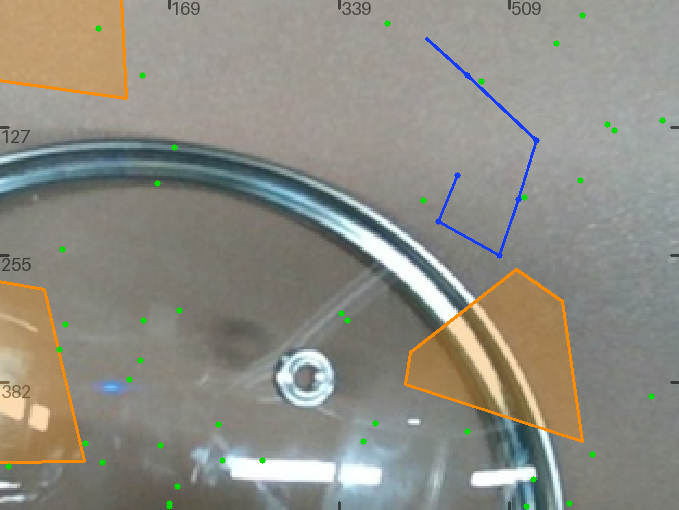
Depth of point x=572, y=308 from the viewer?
Around 19.2 cm.
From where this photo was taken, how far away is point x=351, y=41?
It's roughly 17.9 cm from the lens.
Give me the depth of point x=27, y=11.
17.0 cm.
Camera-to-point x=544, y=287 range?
About 19.1 cm from the camera.
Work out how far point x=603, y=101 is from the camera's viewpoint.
Somewhere near 18.8 cm.
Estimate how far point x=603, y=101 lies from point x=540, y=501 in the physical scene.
7.8 cm or so.
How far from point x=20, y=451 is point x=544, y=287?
Around 10.8 cm.
